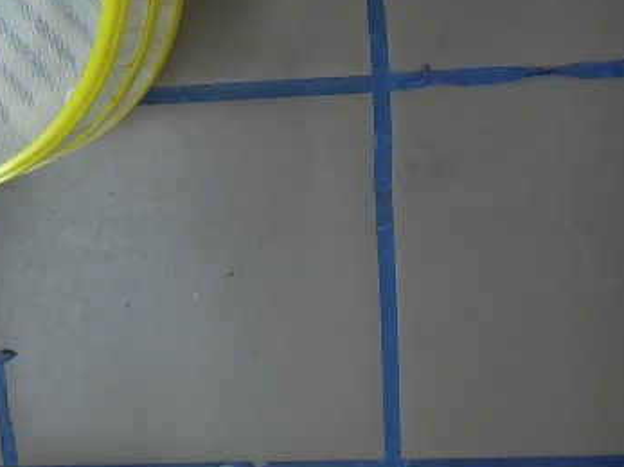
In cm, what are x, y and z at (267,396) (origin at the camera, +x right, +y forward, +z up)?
(-2.8, 52.2, -10.1)

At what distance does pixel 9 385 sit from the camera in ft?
1.74

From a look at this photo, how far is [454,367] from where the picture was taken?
0.51 meters

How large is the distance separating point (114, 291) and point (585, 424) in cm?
29.8

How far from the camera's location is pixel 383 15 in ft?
1.51

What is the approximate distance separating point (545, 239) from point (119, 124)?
0.840 feet

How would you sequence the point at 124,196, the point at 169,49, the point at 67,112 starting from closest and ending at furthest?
the point at 67,112 < the point at 169,49 < the point at 124,196

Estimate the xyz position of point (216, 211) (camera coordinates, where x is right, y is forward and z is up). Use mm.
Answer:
(-56, 494, 13)

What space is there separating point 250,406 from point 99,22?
25.8cm

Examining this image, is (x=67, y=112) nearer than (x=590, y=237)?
Yes

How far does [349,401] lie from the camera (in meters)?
0.52

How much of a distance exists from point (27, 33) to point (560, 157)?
0.957 ft

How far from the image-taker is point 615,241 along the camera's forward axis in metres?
0.49

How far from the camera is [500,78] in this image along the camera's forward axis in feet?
1.53

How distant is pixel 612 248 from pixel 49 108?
319 mm

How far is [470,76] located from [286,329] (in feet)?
0.61

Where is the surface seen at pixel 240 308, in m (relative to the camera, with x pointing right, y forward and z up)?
(-0.044, 0.508, -0.045)

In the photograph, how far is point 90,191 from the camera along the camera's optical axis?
1.623ft

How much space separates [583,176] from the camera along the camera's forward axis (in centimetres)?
47.7

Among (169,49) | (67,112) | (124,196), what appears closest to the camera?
(67,112)

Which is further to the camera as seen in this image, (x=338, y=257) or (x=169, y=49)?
(x=338, y=257)

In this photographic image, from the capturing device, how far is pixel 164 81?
47.6 centimetres
